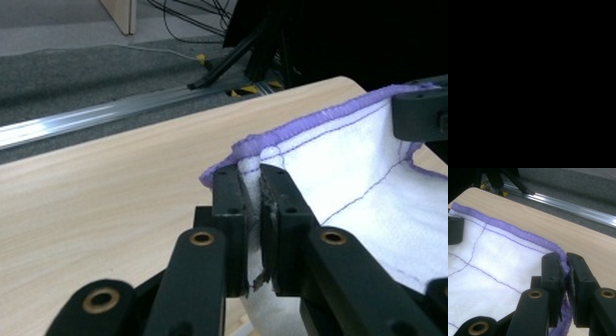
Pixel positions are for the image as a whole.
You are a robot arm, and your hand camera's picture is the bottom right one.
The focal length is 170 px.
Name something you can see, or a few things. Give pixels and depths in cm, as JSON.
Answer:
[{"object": "hem", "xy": [510, 229], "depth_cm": 12.4}]

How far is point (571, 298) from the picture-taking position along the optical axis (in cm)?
8.1

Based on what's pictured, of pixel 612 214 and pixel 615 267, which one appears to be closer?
pixel 615 267

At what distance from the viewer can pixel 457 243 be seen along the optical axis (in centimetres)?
13.4

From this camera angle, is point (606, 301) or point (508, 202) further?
point (508, 202)

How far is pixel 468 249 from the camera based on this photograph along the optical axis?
133mm

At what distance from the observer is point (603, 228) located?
109.9cm

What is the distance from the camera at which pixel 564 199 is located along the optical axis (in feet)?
4.32

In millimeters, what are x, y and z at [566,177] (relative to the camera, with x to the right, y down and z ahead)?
(303, -644, 1455)

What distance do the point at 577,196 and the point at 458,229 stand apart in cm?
131.1

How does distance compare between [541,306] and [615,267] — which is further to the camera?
[615,267]

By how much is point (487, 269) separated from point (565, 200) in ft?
4.21

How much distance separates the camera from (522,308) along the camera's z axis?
0.199 feet

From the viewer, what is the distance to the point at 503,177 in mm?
1479

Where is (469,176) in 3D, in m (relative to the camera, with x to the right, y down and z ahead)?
(-0.463, -0.567, 1.320)

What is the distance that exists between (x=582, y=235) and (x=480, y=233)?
256 mm

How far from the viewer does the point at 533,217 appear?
1.316 feet

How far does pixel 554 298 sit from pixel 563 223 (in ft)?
1.04
